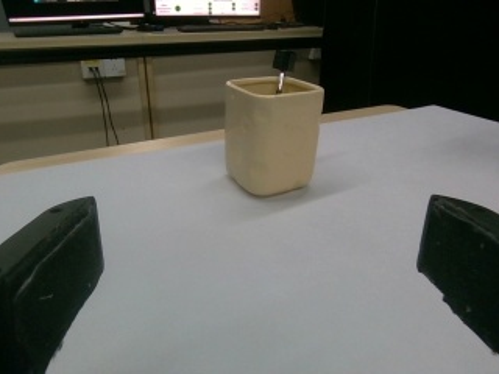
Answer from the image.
the cup depth from viewpoint: 32.2 centimetres.
the cup width estimate: 9.7 centimetres.
